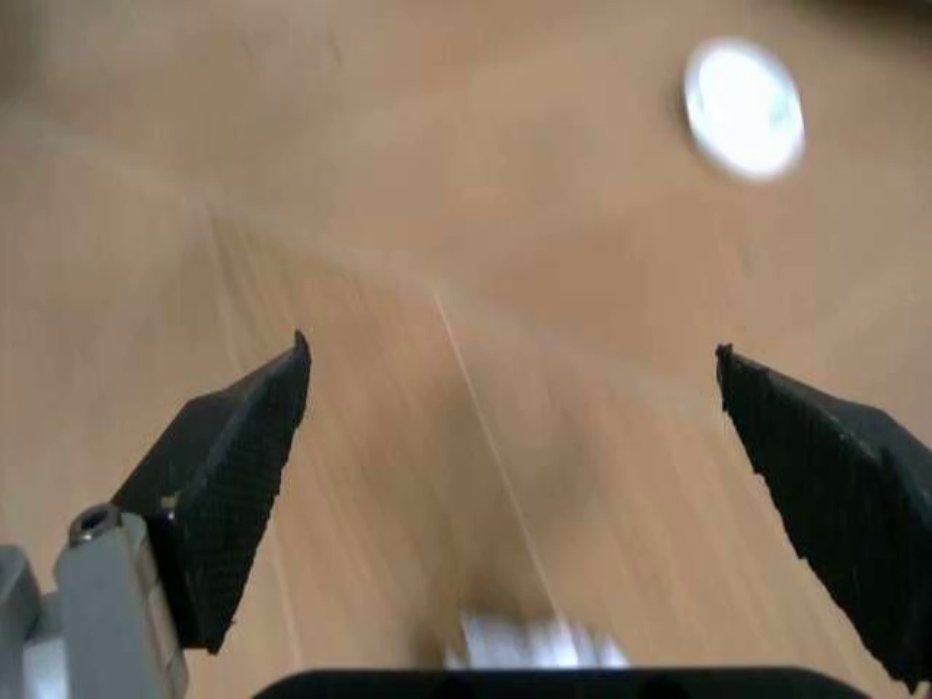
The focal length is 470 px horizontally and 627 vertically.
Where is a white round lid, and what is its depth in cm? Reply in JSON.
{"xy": [743, 107], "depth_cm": 38.4}
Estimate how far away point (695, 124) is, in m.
0.38
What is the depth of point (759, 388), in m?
0.10
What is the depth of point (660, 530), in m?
0.29
